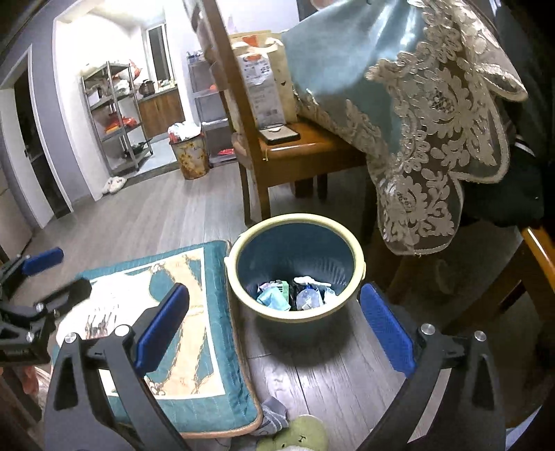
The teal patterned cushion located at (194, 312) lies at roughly 35 centimeters from the camera.
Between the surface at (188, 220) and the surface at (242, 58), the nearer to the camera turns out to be the surface at (242, 58).
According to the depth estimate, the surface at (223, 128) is 142 centimeters from the camera.
